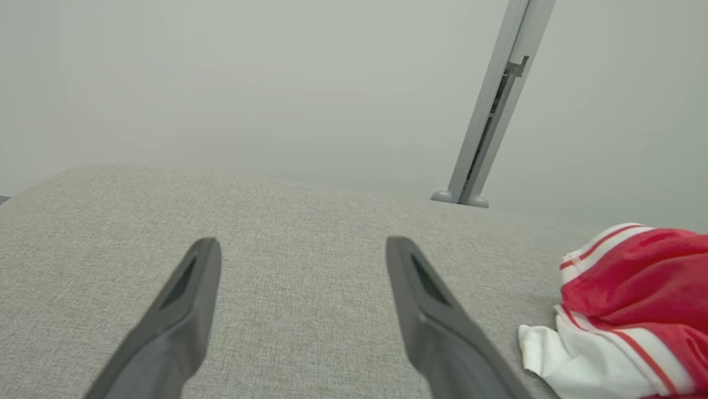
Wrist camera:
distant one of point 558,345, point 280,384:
point 558,345
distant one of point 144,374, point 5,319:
point 5,319
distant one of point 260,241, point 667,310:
point 260,241
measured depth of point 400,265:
95 millimetres
